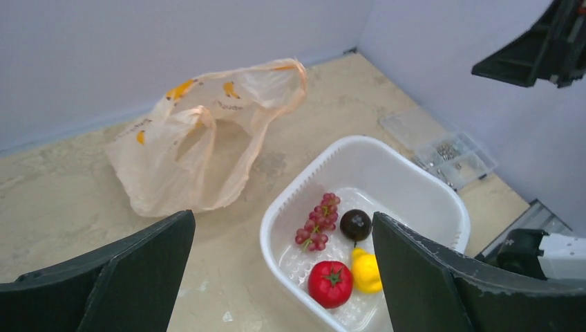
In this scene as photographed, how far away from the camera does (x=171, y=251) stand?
0.12 meters

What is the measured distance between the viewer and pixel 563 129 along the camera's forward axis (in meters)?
0.66

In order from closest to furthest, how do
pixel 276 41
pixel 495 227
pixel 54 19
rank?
pixel 54 19 → pixel 495 227 → pixel 276 41

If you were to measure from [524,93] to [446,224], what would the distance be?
0.41 m

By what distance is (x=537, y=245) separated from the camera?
504 mm

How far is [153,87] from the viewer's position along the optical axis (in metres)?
0.74

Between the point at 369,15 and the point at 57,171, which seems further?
the point at 369,15

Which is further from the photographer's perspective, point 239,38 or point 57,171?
point 239,38

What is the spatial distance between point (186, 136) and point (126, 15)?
14.04 inches

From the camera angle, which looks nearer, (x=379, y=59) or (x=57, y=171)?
(x=57, y=171)

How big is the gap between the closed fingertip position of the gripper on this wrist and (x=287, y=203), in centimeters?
34.8

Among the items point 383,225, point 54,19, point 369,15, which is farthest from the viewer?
point 369,15

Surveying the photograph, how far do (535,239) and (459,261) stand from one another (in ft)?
1.90

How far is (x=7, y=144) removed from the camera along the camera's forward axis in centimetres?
63.1

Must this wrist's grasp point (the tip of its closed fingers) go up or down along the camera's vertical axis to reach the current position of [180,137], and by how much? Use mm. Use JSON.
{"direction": "up", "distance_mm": 68}

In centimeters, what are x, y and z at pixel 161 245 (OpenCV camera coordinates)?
(-5.1, 2.9, 11.0)

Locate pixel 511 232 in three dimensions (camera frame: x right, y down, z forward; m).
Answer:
(0.406, 0.121, 0.557)

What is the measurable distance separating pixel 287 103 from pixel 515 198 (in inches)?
26.40

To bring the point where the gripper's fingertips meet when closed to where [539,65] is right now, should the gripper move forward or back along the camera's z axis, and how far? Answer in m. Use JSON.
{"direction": "forward", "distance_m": 0.186}

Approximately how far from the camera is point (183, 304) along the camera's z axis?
51.0 cm

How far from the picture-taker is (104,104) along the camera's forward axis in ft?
2.28

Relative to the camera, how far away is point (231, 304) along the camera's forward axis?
0.52 metres

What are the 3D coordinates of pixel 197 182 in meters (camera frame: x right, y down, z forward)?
(-0.152, 0.021, 0.453)

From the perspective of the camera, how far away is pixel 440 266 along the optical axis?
0.08 meters

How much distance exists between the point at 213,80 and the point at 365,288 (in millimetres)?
461

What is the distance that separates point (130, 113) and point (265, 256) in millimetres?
545

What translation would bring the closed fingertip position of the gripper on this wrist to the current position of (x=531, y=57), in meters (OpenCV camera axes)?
(0.282, -0.154, 0.196)
